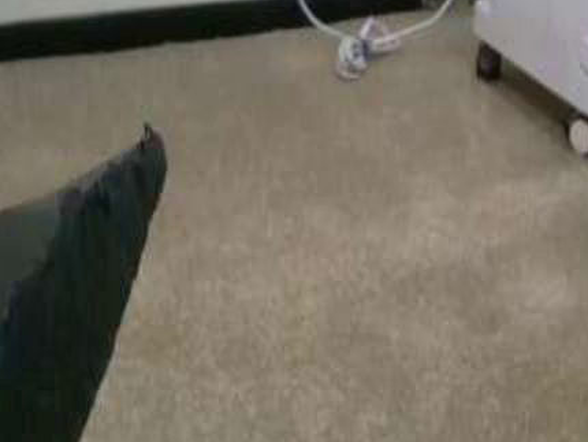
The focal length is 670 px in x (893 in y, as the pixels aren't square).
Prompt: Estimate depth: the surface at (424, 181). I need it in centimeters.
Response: The camera is 83.5 cm from the surface at (424, 181).

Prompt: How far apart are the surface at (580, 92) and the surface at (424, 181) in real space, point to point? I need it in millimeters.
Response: They're about 240 mm apart.

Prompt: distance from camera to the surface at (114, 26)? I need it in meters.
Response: Close to 1.146 m.

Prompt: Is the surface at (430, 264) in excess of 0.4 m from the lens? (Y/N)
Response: Y

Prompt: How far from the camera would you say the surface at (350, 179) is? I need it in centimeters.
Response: 83.4 cm or so.

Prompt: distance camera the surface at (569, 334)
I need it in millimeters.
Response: About 619 mm from the camera.

